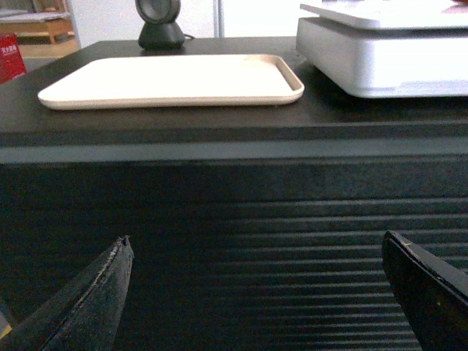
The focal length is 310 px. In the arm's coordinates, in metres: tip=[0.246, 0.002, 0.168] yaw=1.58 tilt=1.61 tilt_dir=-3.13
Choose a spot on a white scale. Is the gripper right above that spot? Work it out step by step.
White scale: at (400, 48)
Where the gripper would land: (250, 335)
Error right in the image: about 0.149 m
Error up in the image: about 0.223 m
Image right, in the arm's axes = (cos(yaw), sin(yaw)) = (cos(1.58), sin(1.58)) = (-0.009, 1.000)
Image up, in the arm's axes = (-sin(yaw), cos(yaw)) = (-1.000, -0.009)
Move = error right * image right + error up * image up = 0.149 * (-0.009, 1.000) + 0.223 * (-1.000, -0.009) = (-0.224, 0.147) m
Target = tip + move = (0.246, 0.002) + (-0.224, 0.147) = (0.022, 0.149) m
Distance to move = sqrt((-0.224)^2 + 0.147^2) = 0.268 m
Lined up (within 0.02 m)? 0.268 >= 0.02, so no
